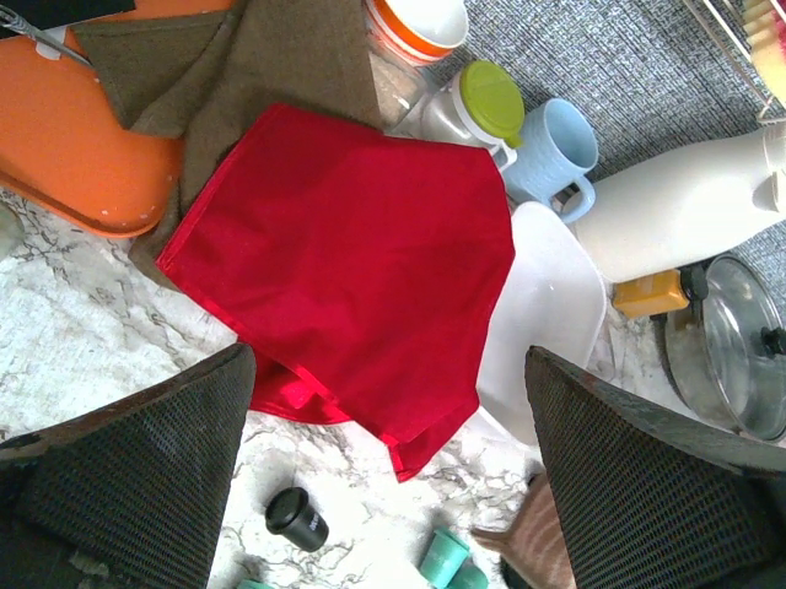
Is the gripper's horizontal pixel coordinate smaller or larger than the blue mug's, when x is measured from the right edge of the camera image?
larger
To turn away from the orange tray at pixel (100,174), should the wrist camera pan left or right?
right
